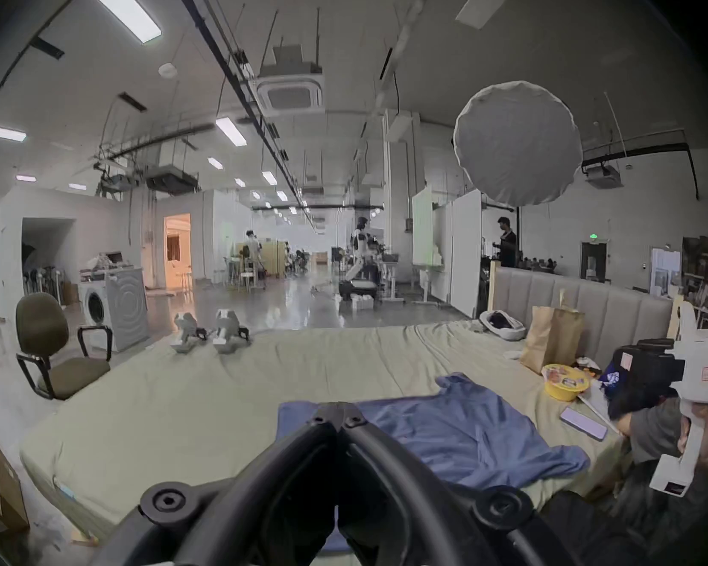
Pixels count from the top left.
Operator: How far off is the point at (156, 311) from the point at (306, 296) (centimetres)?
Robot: 308.9 cm
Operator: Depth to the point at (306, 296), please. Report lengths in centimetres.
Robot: 506.1 cm
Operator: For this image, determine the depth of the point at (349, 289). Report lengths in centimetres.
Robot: 439.2 cm
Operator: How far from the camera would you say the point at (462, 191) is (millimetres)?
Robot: 6724 mm
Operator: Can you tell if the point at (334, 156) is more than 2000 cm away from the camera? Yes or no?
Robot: no
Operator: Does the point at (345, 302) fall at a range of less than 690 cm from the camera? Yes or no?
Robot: yes
